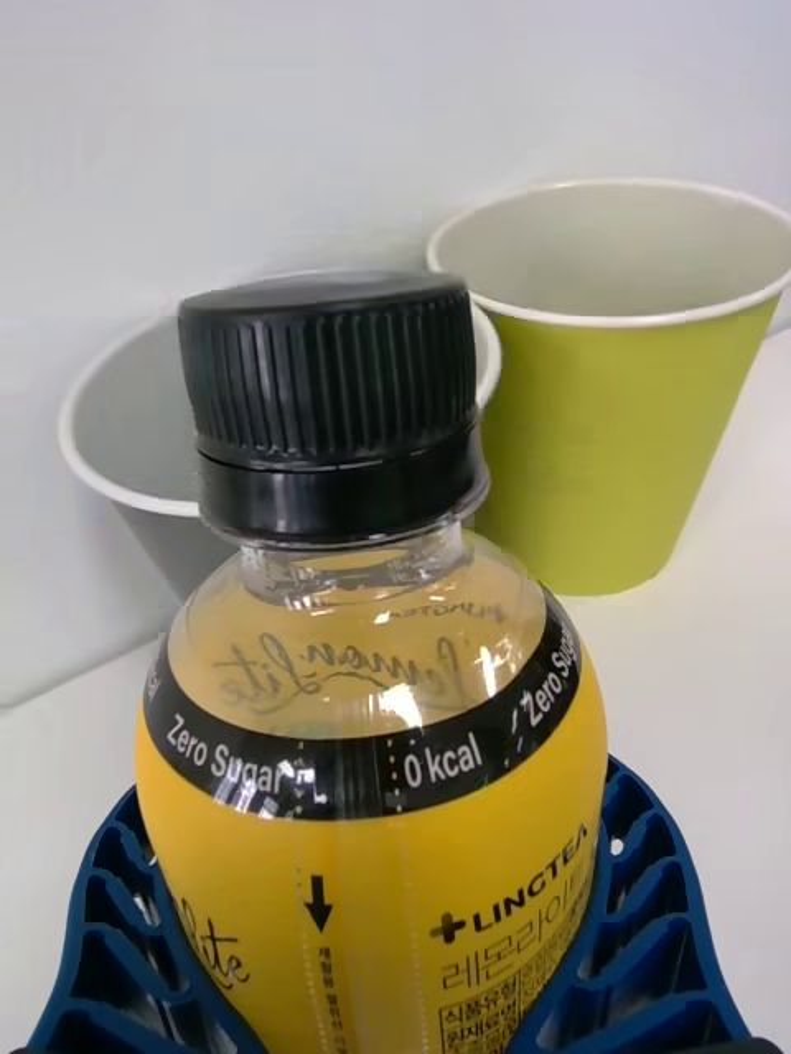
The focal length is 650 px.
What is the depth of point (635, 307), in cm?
45.6
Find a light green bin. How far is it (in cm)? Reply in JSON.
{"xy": [627, 429], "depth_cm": 34.9}
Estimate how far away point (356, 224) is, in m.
0.39
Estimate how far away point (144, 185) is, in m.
0.33
